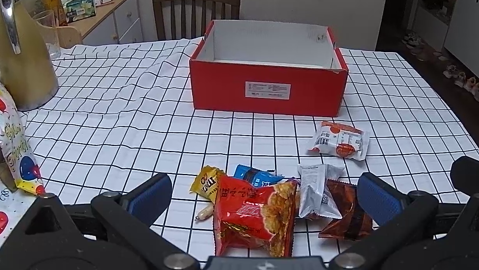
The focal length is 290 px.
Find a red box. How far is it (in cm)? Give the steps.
Location: (251, 66)
Edges: (189, 62), (348, 72)
Span in the image = √((348 − 189)² + (72 − 62)²) = 159 px
True span ≈ 27.6 cm
Distance = focal length × true span ÷ span in the image = 290 × 27.6 ÷ 159 = 50.3 cm
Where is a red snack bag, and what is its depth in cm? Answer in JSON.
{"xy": [251, 217], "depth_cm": 30.9}
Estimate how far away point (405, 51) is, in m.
2.660
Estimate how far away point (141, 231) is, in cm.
7.1
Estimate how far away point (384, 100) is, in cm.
61.6
